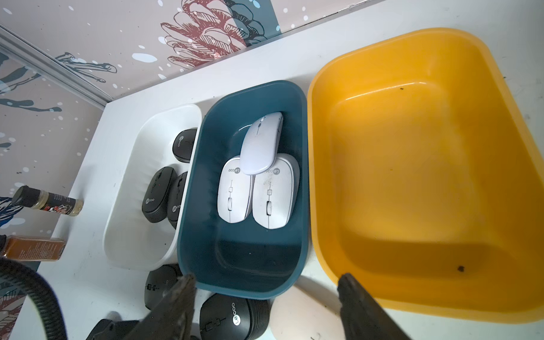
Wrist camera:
Operator: Camera-to-blue box located at (245,256) range?
Robot: 27.3 centimetres
Operator: Kindly provide the distance between the yellow box located at (416,179) and pixel (109,49).
Robot: 72.0 centimetres
Operator: How much deeper does pixel (309,334) sit in the image than pixel (47,324)?
Robot: 6.3 centimetres
Operator: Which of the yellow box located at (416,179) and pixel (150,74) is at the front, depth-wise?
Robot: The yellow box located at (416,179)
